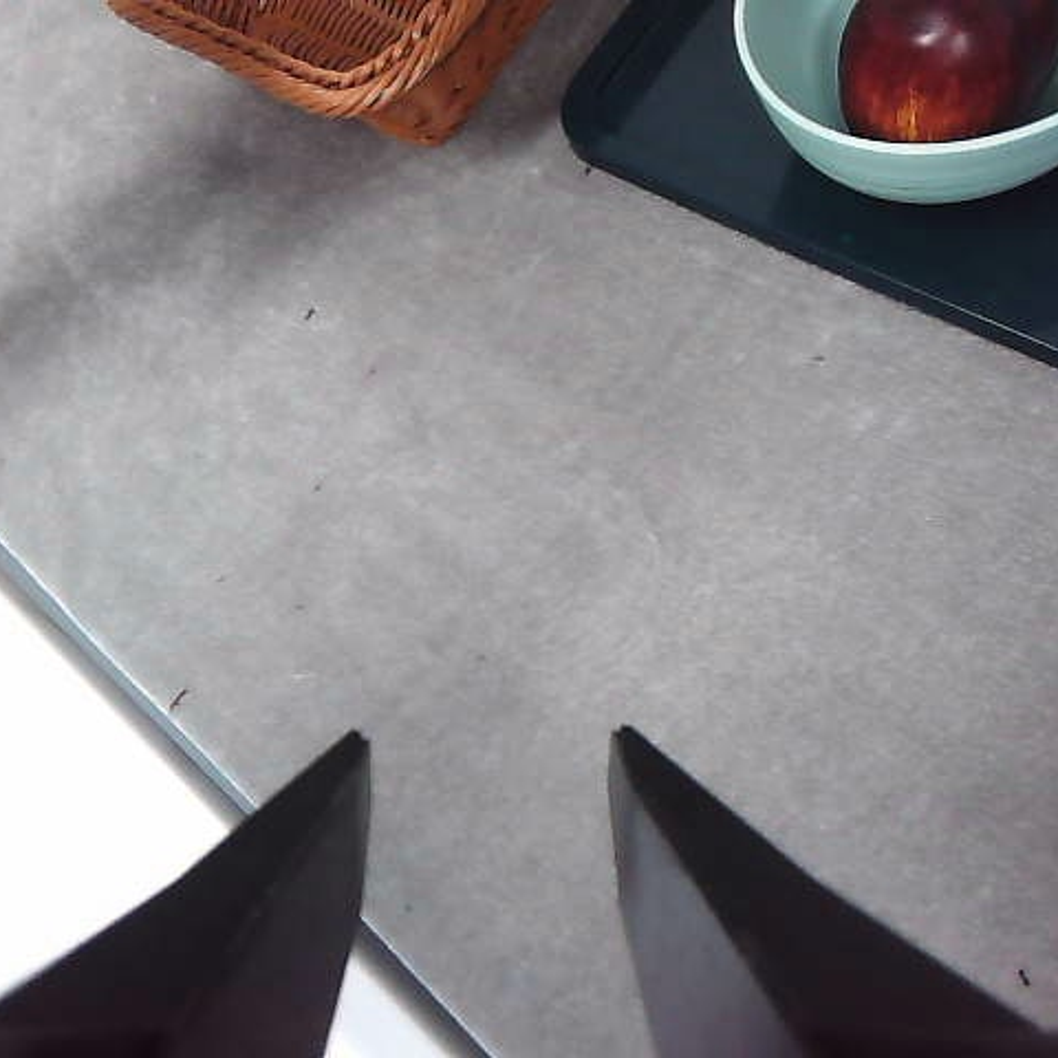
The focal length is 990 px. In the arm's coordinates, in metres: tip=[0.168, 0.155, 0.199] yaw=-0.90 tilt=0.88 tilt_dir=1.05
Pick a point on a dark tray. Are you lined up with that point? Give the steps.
Dark tray: at (1052, 265)
Going straight down, the gripper lands at: (742, 883)
Offset right in the image: about 0.107 m
Offset up in the image: about 0.169 m
Image right, in the arm's axes = (cos(yaw), sin(yaw)) = (cos(-0.90), sin(-0.90)) = (0.622, -0.783)
Image up, in the arm's axes = (-sin(yaw), cos(yaw)) = (0.783, 0.622)
Move = offset right * image right + offset up * image up = 0.107 * (0.622, -0.783) + 0.169 * (0.783, 0.622) = (0.199, 0.021) m
New position = tip + move = (0.168, 0.155) + (0.199, 0.021) = (0.367, 0.176) m
Distance to move = sqrt(0.199^2 + 0.021^2) = 0.200 m
Lined up (within 0.02 m)? 0.200 >= 0.02, so no
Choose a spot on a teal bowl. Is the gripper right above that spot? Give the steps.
Teal bowl: at (787, 38)
Going straight down, the gripper lands at: (742, 883)
Offset right in the image: about 0.046 m
Offset up in the image: about 0.246 m
Image right, in the arm's axes = (cos(yaw), sin(yaw)) = (cos(-0.90), sin(-0.90)) = (0.622, -0.783)
Image up, in the arm's axes = (-sin(yaw), cos(yaw)) = (0.783, 0.622)
Move = offset right * image right + offset up * image up = 0.046 * (0.622, -0.783) + 0.246 * (0.783, 0.622) = (0.221, 0.117) m
New position = tip + move = (0.168, 0.155) + (0.221, 0.117) = (0.389, 0.272) m
Distance to move = sqrt(0.221^2 + 0.117^2) = 0.250 m
Lined up (within 0.02 m)? 0.250 >= 0.02, so no
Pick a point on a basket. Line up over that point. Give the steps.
Basket: at (406, 67)
Going straight down, the gripper lands at: (742, 883)
Offset right in the image: about -0.073 m
Offset up in the image: about 0.253 m
Image right, in the arm's axes = (cos(yaw), sin(yaw)) = (cos(-0.90), sin(-0.90)) = (0.622, -0.783)
Image up, in the arm's axes = (-sin(yaw), cos(yaw)) = (0.783, 0.622)
Move = offset right * image right + offset up * image up = -0.073 * (0.622, -0.783) + 0.253 * (0.783, 0.622) = (0.153, 0.215) m
New position = tip + move = (0.168, 0.155) + (0.153, 0.215) = (0.321, 0.370) m
Distance to move = sqrt(0.153^2 + 0.215^2) = 0.264 m
Lined up already (within 0.02 m)? 0.264 >= 0.02, so no
